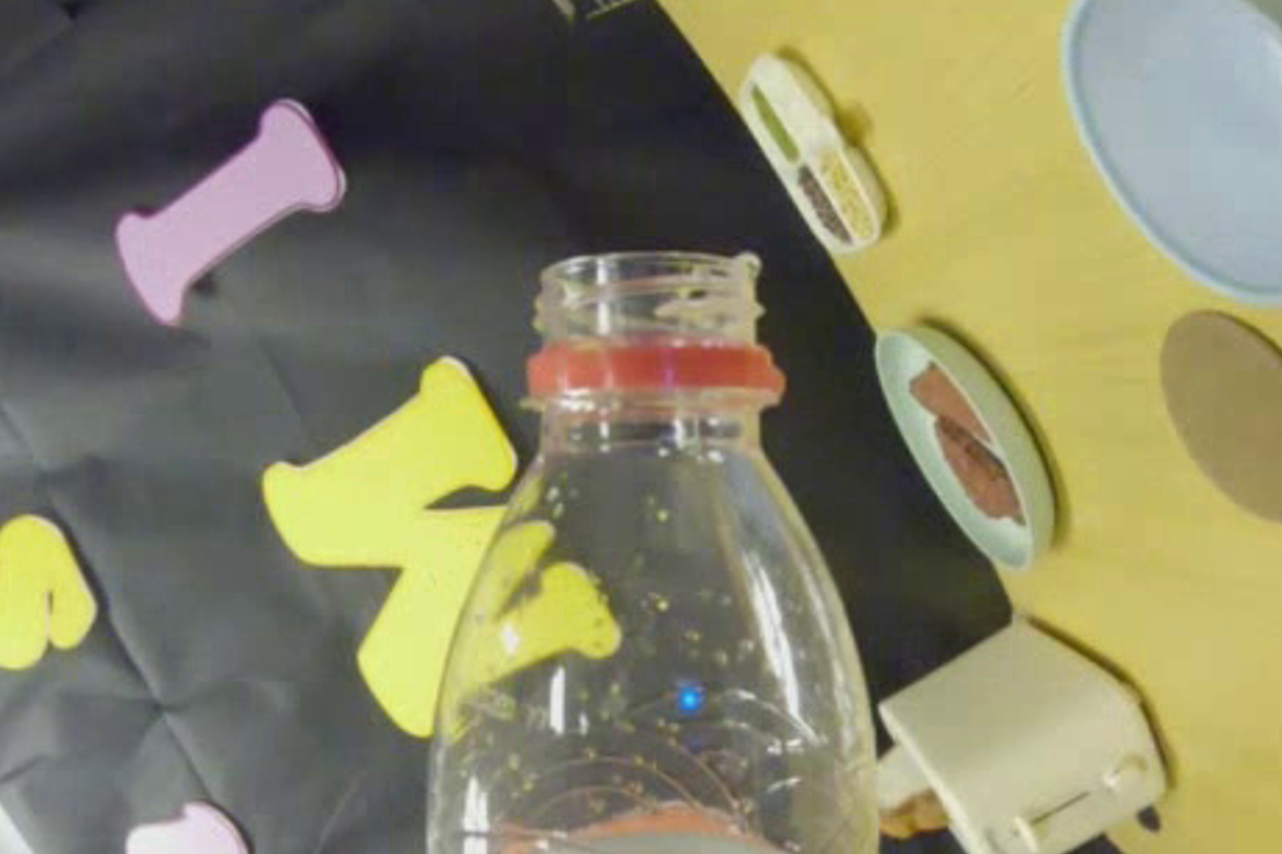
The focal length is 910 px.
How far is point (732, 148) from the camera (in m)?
0.782
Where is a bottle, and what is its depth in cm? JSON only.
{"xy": [654, 838], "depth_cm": 9.0}
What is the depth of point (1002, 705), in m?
0.574
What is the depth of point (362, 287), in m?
0.868
